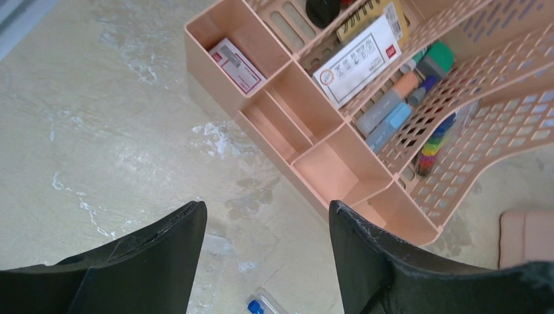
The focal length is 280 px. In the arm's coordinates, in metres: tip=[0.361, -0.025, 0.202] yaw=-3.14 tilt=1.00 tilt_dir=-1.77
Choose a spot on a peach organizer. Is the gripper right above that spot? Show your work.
Peach organizer: pixel (497, 32)
Going straight down, the gripper lands at: (224, 202)
Gap right in the image ≈ 0.325 m
Gap up in the image ≈ 0.218 m
Image right, in the arm's axes = (cos(yaw), sin(yaw)) = (cos(-3.14), sin(-3.14)) = (-1.000, -0.002)
Image up, in the arm's axes = (-sin(yaw), cos(yaw)) = (0.002, -1.000)
Move = gap right · image right + gap up · image up = 0.325 · (-1.000, -0.002) + 0.218 · (0.002, -1.000) = (-0.325, -0.219) m
Goal = tip + move = (0.361, -0.025) + (-0.325, -0.219) = (0.036, -0.244) m
Length of the move = √((-0.325)² + (-0.219)²) = 0.392 m
Lined up (within 0.02 m)? 0.392 ≥ 0.02, so no
